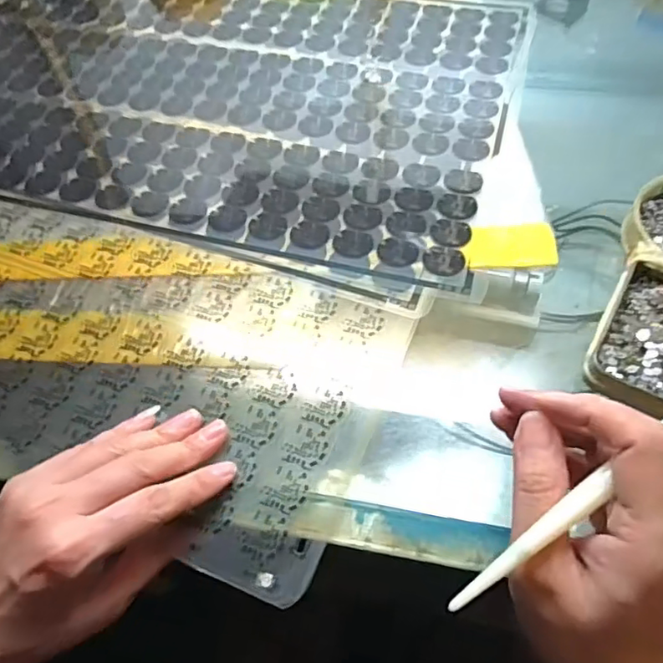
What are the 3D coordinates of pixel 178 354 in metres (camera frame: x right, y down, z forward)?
(-0.090, 0.014, 0.324)

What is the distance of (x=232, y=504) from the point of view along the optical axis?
0.276m

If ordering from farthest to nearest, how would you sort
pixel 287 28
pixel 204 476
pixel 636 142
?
pixel 636 142, pixel 287 28, pixel 204 476

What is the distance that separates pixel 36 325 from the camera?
0.339 meters

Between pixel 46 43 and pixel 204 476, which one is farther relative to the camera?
pixel 46 43

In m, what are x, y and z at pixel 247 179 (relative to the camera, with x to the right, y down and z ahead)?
(-0.061, -0.109, 0.404)

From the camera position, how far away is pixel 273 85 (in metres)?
0.466

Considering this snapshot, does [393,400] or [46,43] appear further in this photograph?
[46,43]

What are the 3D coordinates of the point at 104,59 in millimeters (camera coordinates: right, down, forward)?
(-203, -242, 501)

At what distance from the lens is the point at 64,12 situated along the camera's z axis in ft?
1.821

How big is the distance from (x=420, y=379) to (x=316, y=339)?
6.4cm

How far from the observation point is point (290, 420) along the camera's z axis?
0.300 metres

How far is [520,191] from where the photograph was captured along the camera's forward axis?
0.389 m

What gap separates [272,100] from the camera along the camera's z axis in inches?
17.93

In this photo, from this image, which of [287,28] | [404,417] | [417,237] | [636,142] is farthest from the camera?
[636,142]

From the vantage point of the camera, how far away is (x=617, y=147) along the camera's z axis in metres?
0.685

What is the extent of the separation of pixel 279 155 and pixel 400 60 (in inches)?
6.06

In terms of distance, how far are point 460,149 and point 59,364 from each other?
1.019 feet

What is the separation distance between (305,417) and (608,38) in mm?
611

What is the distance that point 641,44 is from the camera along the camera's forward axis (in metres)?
0.654

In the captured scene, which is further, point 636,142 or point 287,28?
point 636,142

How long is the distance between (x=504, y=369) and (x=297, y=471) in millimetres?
126
